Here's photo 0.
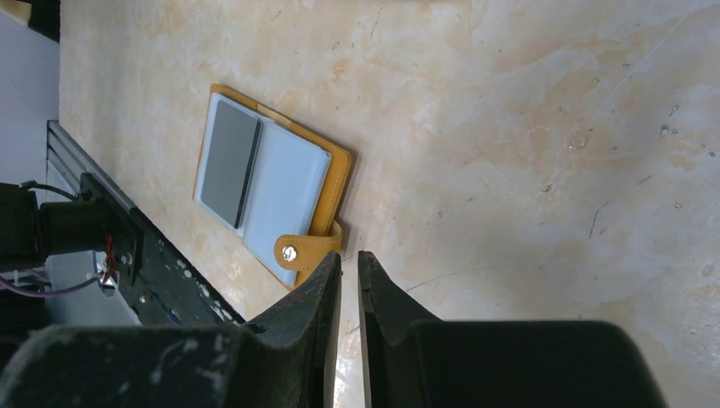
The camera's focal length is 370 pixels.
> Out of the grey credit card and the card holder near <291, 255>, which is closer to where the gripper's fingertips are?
the card holder
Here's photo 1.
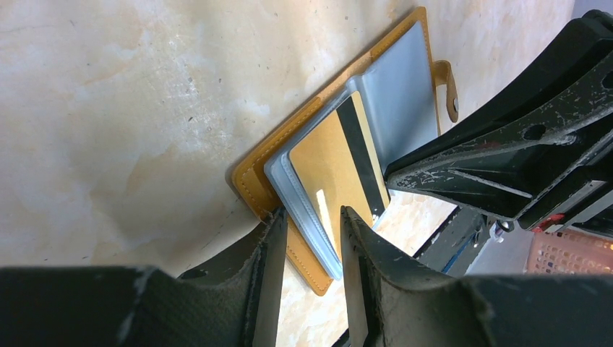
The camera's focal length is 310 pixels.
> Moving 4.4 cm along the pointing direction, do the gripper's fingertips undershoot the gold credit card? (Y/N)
N
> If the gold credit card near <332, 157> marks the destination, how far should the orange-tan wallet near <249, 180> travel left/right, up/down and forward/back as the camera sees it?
3.7 cm right, 1.1 cm up, 2.1 cm forward
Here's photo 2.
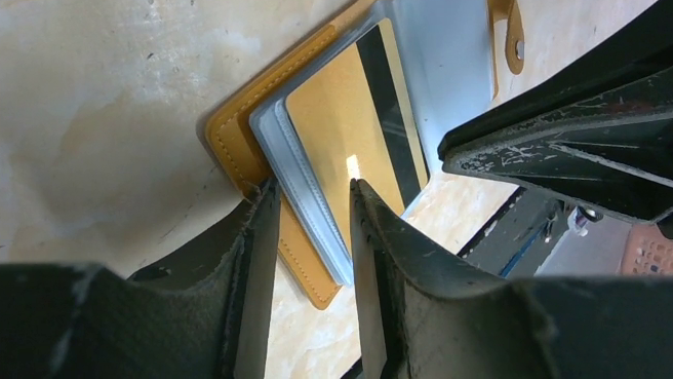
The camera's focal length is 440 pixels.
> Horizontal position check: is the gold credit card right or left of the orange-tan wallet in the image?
right
